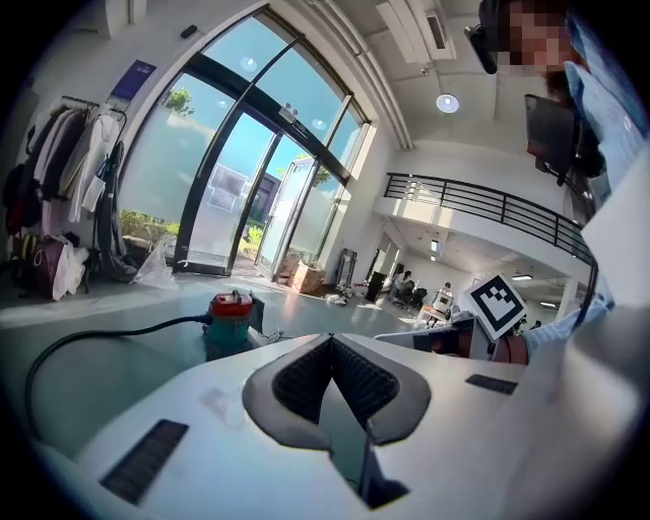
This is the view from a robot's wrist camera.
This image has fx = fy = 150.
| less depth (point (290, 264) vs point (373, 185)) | Point (290, 264) |
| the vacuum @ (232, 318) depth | 0.87 meters |
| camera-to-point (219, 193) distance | 1.71 meters |
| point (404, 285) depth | 6.51 meters |
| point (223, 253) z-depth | 2.02 meters |
